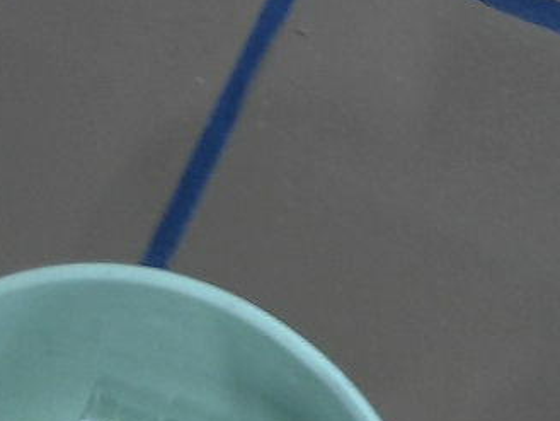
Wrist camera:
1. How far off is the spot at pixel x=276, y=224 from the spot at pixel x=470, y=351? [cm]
About 7.8 centimetres.
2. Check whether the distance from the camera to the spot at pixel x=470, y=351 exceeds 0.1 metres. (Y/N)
Y
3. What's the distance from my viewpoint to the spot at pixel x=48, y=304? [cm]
The camera is 19.3 centimetres from the spot at pixel x=48, y=304.
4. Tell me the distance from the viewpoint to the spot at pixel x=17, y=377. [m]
0.200 metres.
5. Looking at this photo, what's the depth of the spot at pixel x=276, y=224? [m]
Maybe 0.272 metres.
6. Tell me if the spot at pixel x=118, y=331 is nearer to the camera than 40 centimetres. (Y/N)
Y
